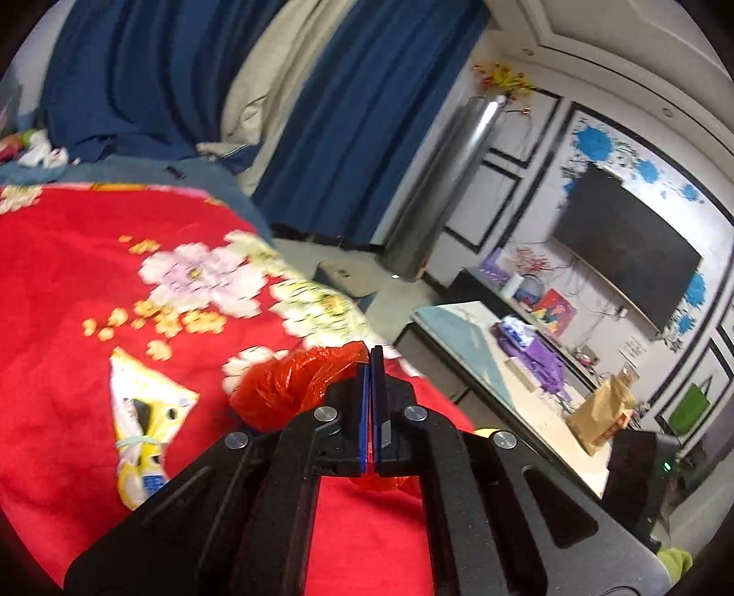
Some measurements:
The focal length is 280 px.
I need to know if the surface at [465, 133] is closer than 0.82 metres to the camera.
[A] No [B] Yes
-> [A]
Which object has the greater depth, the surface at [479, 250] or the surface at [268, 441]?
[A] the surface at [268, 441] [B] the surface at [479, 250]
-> [B]
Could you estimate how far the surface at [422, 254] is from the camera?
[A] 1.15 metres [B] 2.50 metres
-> [B]
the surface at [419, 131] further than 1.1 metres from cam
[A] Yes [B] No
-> [A]
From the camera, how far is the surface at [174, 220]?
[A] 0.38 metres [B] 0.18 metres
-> [A]
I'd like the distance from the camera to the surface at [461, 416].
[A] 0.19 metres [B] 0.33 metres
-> [B]
